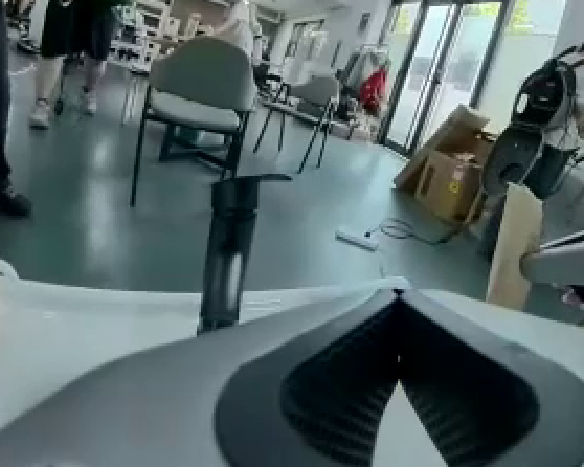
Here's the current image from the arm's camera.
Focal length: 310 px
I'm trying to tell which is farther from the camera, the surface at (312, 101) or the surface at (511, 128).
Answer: The more distant is the surface at (312, 101).
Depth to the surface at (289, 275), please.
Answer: It's about 1.35 m away.
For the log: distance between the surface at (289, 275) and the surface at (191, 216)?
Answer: It comes to 0.55 m.
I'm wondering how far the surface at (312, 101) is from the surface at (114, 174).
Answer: Just about 1.62 m.
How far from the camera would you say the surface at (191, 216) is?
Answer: It's about 1.55 m away.
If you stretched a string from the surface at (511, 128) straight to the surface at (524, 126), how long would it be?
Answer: About 0.09 m, straight-line.
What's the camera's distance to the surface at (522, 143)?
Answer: I'd estimate 1.41 m.
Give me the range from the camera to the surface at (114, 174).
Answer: 1.69 m from the camera.
